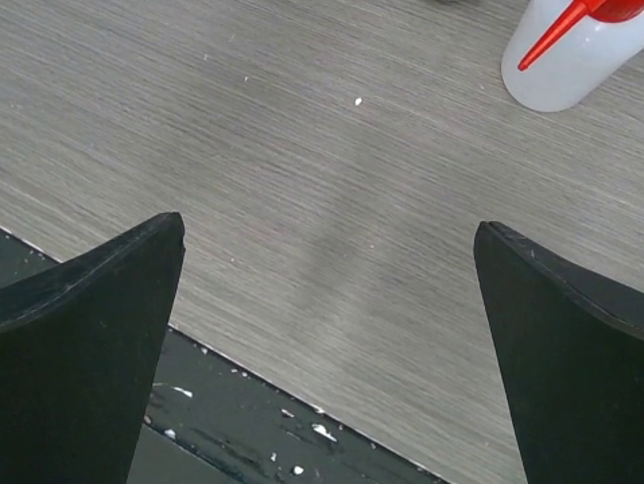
**Question:** If the bottle at (605, 23) were pushed to the left in the image, would it end up nearer the photo's centre? Answer in JSON.
**Answer:** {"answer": "yes"}

**Question:** If this photo were flipped horizontally, would the bottle at (605, 23) appear on the left or right side of the gripper? Answer in JSON.
**Answer:** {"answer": "left"}

